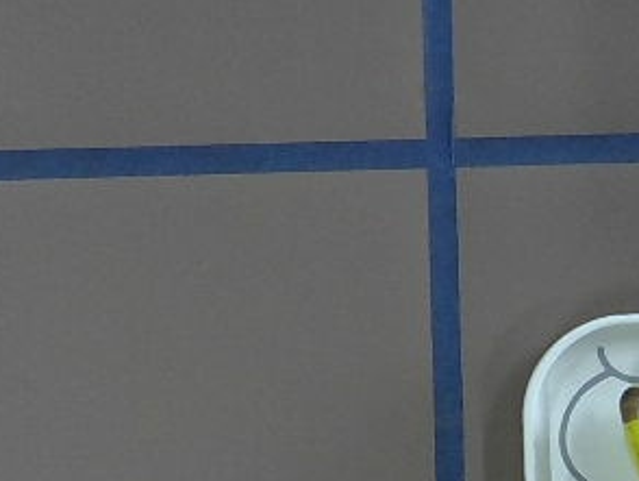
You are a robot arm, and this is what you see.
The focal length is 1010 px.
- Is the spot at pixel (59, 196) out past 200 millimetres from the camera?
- Yes
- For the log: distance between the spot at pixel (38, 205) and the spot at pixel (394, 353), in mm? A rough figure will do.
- Around 130 millimetres
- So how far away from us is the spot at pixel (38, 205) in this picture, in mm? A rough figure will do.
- Around 342 millimetres
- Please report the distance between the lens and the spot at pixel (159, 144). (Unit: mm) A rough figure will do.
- Around 344 millimetres
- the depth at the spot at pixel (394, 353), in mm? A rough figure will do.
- Around 344 millimetres
